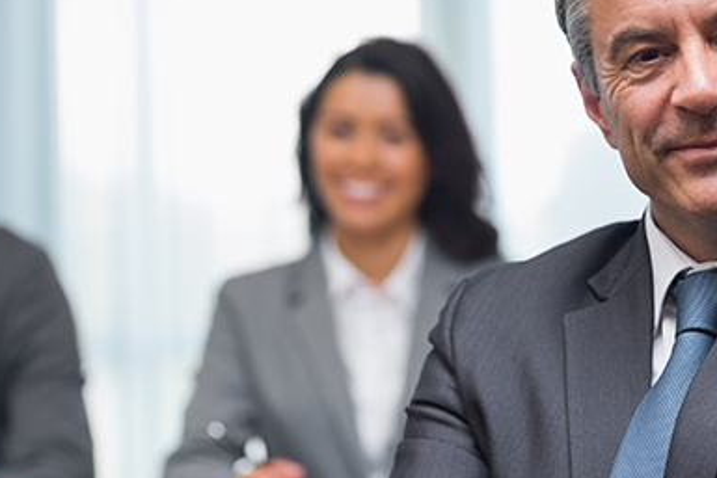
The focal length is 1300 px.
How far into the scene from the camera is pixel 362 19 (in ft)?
13.9

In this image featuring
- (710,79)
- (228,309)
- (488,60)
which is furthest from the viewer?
(488,60)

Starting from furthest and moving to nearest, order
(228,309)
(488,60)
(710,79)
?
(488,60) > (228,309) > (710,79)

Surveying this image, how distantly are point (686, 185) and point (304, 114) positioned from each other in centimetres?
169

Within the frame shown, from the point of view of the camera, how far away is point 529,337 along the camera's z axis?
137 cm

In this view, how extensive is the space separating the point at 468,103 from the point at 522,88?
0.19 metres

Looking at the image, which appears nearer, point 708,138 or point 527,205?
point 708,138

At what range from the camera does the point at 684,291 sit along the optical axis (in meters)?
1.30

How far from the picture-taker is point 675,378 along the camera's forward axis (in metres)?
1.24

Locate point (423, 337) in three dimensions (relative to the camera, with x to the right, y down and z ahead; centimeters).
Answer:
(13, 20, 257)

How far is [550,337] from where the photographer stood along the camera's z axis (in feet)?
4.47

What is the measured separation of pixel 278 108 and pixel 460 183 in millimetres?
1642

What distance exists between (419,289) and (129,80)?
200 centimetres

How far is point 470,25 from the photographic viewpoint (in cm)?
421

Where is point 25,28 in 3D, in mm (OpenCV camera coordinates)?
(-1097, -691, 4308)

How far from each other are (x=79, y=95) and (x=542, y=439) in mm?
3306

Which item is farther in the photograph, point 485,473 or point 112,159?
point 112,159

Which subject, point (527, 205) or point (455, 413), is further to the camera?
point (527, 205)

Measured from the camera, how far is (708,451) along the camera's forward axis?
3.81ft

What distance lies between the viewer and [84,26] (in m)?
4.34

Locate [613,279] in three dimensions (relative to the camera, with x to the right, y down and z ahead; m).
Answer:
(0.27, 0.04, 1.39)

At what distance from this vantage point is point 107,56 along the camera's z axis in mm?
4335

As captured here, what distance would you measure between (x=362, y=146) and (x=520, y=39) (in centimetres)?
166
